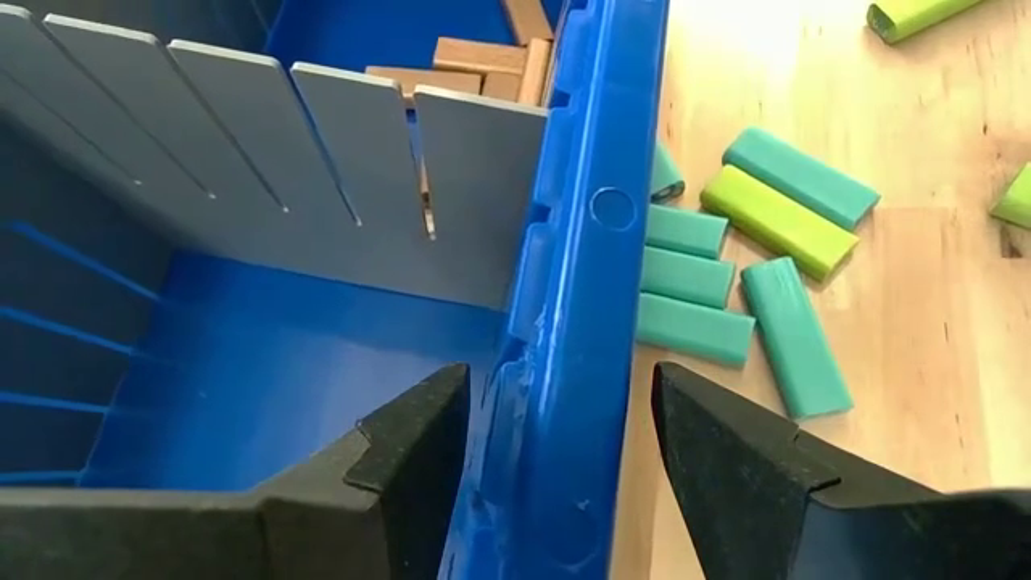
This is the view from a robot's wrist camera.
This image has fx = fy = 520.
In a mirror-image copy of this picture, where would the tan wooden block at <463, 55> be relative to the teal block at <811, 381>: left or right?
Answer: right
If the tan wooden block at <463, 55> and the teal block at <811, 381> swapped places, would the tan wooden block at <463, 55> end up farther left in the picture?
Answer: no
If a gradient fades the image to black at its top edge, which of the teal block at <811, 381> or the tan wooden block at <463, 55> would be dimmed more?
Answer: the tan wooden block
